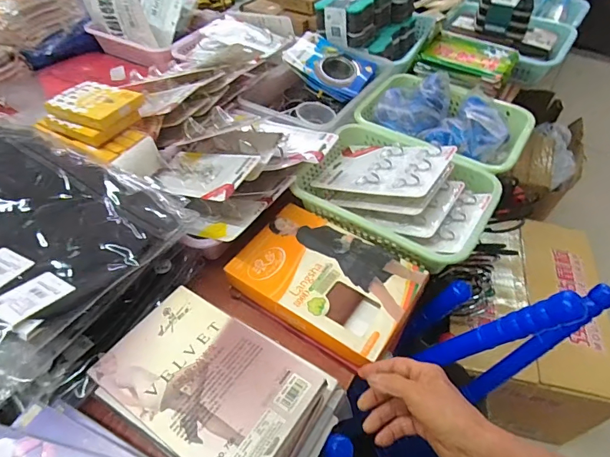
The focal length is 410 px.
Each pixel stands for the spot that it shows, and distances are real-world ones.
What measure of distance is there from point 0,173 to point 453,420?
641 mm

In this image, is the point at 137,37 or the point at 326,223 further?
the point at 137,37

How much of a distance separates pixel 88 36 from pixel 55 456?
3.938ft

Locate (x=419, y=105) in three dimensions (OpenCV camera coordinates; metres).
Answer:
(0.229, -0.247, 0.818)

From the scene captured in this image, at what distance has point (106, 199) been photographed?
1.853 ft

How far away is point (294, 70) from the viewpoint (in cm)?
90.3

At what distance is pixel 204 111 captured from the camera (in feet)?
2.46

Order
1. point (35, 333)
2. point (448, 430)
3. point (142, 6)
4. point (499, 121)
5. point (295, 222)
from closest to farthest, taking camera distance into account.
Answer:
point (448, 430)
point (35, 333)
point (295, 222)
point (499, 121)
point (142, 6)

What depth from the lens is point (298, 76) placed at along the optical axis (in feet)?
2.96

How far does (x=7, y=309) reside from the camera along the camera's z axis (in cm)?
43.5

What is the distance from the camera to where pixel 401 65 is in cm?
96.5

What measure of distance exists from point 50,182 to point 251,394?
405mm

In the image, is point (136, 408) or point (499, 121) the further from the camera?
point (499, 121)

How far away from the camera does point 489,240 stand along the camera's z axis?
94.3cm

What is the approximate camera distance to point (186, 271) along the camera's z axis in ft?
2.01

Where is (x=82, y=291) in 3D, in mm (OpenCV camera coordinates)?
(-257, 73, 474)

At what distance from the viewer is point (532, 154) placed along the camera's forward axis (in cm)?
106.2

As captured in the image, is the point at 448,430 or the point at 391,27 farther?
the point at 391,27

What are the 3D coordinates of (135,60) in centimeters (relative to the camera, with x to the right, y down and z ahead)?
(-49.4, -48.7, 119.0)

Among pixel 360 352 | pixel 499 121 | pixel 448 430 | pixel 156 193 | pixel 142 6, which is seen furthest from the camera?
pixel 142 6

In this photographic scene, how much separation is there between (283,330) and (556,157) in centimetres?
94.8

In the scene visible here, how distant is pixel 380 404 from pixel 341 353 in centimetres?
9.6

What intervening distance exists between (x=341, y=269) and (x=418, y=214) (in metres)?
0.14
